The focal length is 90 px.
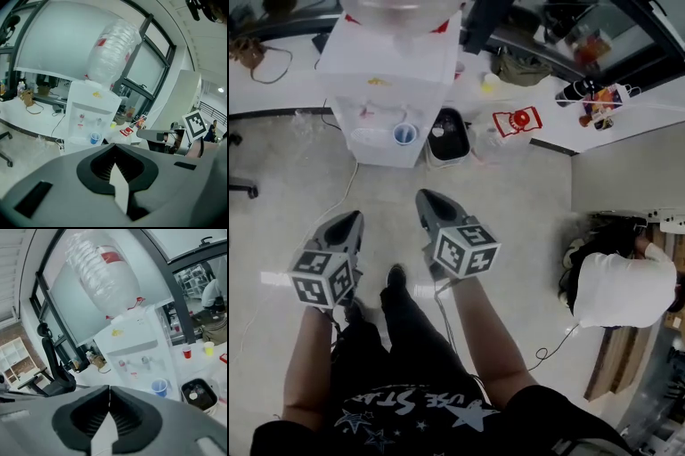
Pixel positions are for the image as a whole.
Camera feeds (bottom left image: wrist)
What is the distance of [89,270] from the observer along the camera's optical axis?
31.2 centimetres

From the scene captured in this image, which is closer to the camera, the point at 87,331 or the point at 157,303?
the point at 157,303

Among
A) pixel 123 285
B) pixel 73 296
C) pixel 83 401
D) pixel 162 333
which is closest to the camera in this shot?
pixel 83 401

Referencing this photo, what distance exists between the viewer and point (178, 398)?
13.86 inches

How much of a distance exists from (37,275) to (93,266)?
207.0 cm

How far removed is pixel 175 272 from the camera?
0.548m

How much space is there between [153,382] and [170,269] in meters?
0.822

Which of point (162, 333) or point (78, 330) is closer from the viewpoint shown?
point (162, 333)

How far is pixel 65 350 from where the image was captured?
2239 millimetres

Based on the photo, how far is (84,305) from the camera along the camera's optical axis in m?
1.167

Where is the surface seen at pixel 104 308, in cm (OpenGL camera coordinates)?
(-4.0, 15.8, -39.4)

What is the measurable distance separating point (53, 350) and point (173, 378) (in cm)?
108.3

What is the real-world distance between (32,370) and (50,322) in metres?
1.930

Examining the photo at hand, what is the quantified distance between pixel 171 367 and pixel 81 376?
1334 mm

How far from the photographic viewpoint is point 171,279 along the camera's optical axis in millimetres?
566

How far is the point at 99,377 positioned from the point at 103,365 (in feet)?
0.719

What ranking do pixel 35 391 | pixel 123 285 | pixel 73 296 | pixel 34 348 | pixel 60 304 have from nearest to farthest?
pixel 123 285
pixel 35 391
pixel 73 296
pixel 60 304
pixel 34 348

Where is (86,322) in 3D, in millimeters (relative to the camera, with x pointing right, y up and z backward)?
(-397, 303, -1287)

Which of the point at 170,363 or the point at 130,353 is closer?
the point at 170,363

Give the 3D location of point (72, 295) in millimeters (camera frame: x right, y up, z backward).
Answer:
(-616, 717, -1175)

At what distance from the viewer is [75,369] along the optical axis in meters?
1.520

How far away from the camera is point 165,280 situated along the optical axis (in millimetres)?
594

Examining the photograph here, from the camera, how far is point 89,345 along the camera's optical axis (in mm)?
1712
